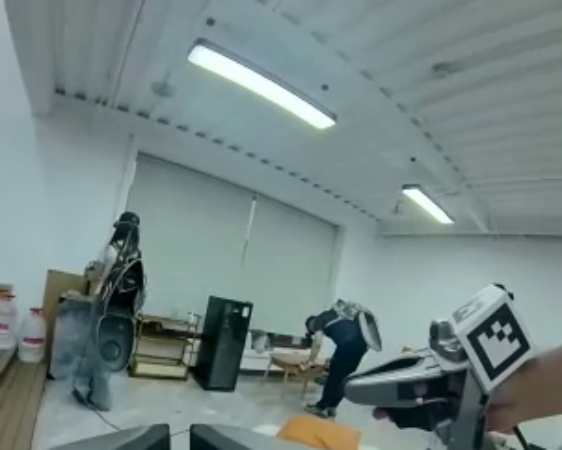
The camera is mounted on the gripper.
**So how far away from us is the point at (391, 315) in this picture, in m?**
5.07 m

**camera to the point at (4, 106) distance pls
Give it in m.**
2.07 m

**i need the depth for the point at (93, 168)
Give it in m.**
2.65 m

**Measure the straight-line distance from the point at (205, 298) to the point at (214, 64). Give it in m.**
2.66 m

